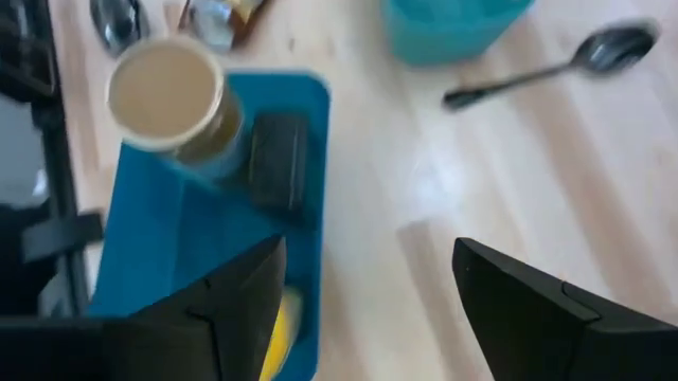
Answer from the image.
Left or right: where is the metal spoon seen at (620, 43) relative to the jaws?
right

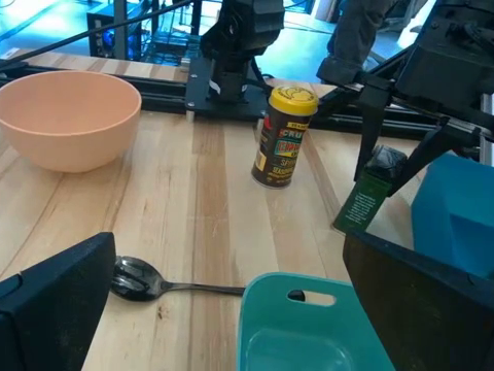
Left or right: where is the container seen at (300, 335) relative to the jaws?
right

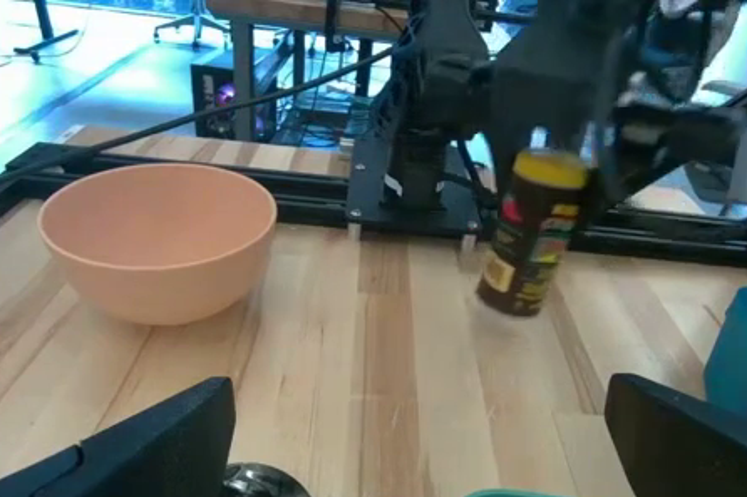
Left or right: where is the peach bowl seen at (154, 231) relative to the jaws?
left

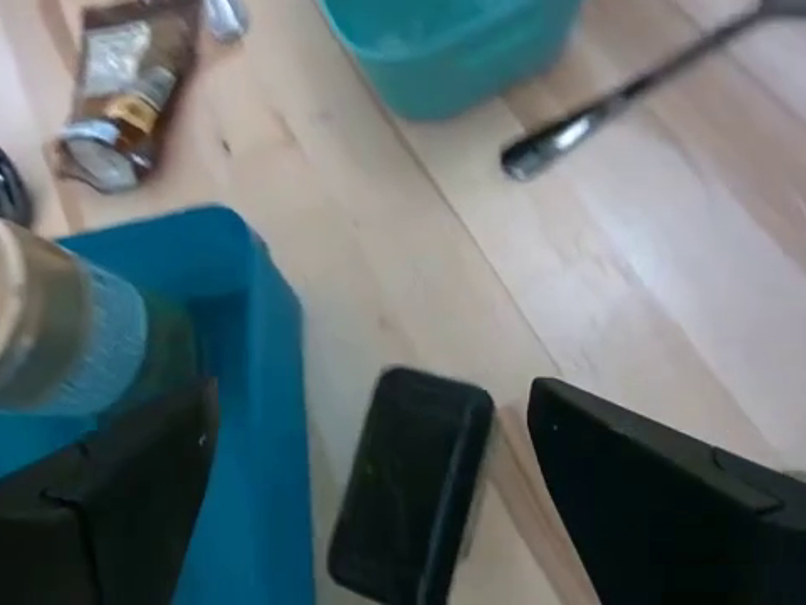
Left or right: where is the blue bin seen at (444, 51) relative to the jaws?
right

